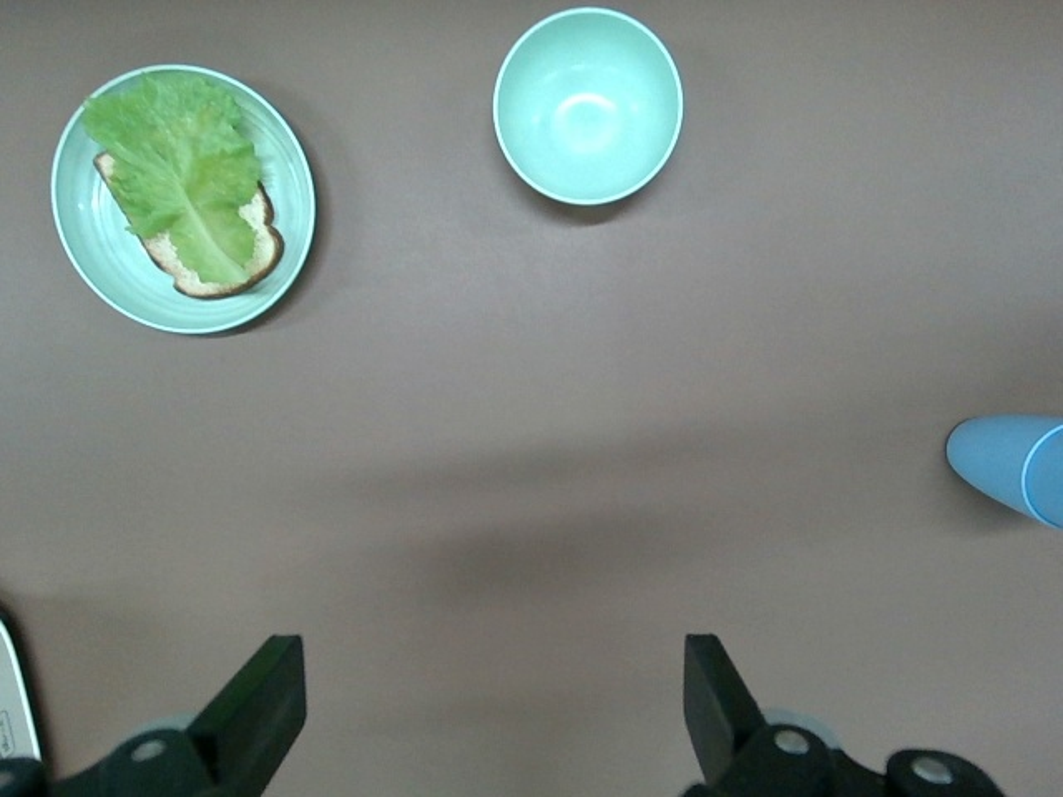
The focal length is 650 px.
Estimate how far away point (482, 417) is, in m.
0.536
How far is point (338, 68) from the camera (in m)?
0.500
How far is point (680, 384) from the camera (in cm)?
53.5
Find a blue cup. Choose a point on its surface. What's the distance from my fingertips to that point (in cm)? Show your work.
Where the fingertips would meet: pixel (496, 649), depth ~ 16.4 cm
Blue cup: pixel (1009, 455), depth ~ 47.1 cm
Forward = object depth - fingertip depth = 47.1 - 16.4 = 30.7 cm
Right of the fingertips ~ 35.9 cm
Down from the fingertips ~ -2.5 cm
Straight-line distance = sqrt(forward**2 + right**2 + down**2) = sqrt(30.7**2 + 35.9**2 + (-2.5)**2) = 47.3 cm
